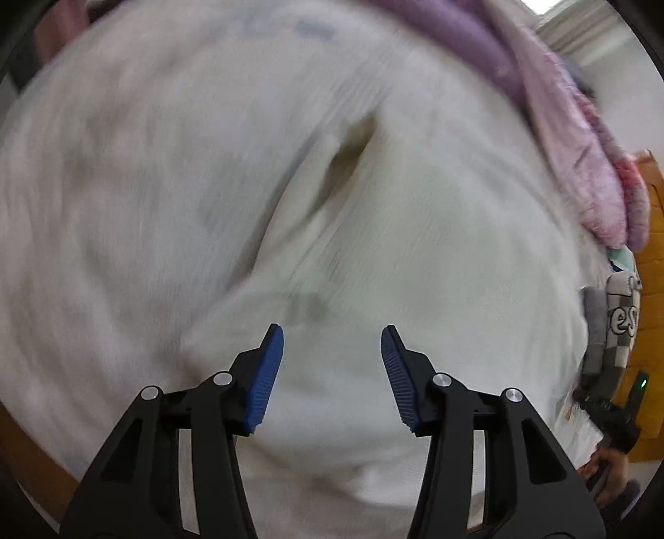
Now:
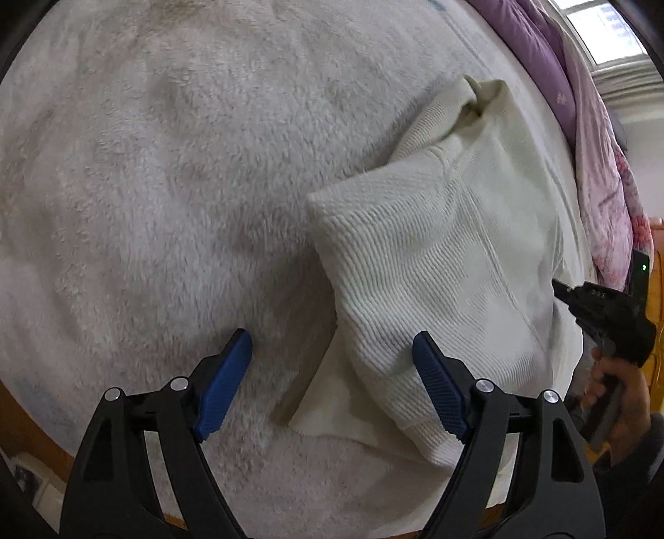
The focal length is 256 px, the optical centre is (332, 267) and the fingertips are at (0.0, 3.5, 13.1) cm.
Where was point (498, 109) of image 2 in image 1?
[372, 153]
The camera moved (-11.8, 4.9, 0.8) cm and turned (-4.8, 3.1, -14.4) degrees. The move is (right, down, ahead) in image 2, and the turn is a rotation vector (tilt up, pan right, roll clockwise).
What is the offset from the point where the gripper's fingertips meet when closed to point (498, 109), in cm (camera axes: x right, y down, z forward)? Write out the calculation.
Match in image 1: (372, 153)
Lens distortion: too large to triangulate
Depth ≈ 14.6 cm
Right of the camera ≈ 13.7 cm
Down from the camera ≈ -13.0 cm
Offset = (right, down, depth) − fingertips = (13.7, -13.0, 14.6) − (0.0, 3.5, 13.1) = (13.7, -16.5, 1.5) cm
Between the fingers? no
